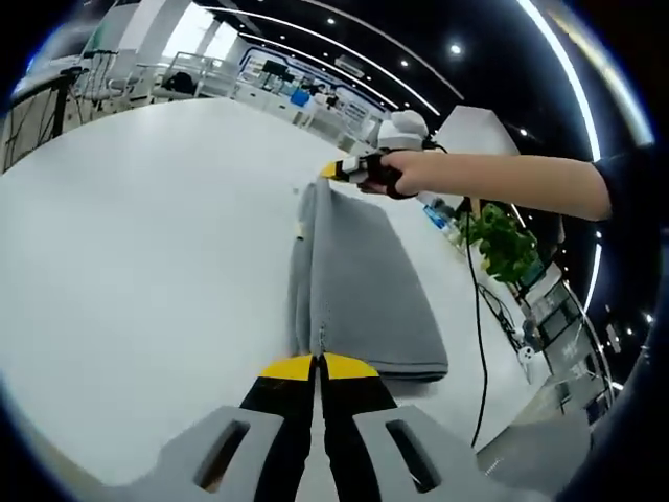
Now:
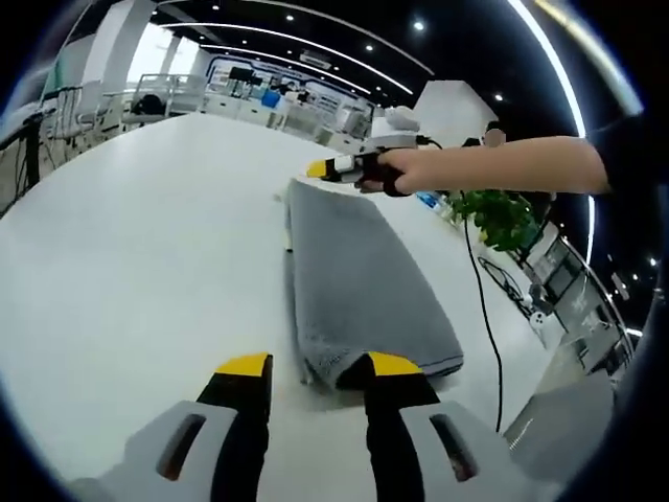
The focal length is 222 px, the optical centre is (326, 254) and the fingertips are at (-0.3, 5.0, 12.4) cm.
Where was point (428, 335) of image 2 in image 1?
[419, 346]
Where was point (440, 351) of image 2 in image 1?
[427, 356]
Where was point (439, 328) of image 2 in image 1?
[431, 343]
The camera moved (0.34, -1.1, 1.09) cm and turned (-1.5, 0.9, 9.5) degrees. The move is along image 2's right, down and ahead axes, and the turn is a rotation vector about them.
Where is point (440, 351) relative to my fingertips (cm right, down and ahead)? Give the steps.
Match in image 1: (427, 356)
Lens distortion: too large to triangulate
Depth ≈ 17.3 cm
Right of the camera ≈ 10.6 cm
Down from the camera ≈ 9.1 cm
Offset = (right, down, depth) − fingertips = (10.6, 9.1, 17.3) − (-0.3, 5.0, 12.4) = (10.9, 4.1, 4.9) cm
Would the fingertips close on that exact spot? no
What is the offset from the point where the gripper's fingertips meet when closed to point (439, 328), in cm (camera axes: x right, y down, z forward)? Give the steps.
Match in image 1: (431, 343)
Lens distortion: too large to triangulate
Depth ≈ 19.7 cm
Right of the camera ≈ 11.6 cm
Down from the camera ≈ 7.6 cm
Offset = (right, down, depth) − fingertips = (11.6, 7.6, 19.7) − (-0.3, 5.0, 12.4) = (11.9, 2.6, 7.3) cm
Would the fingertips close on that exact spot? no
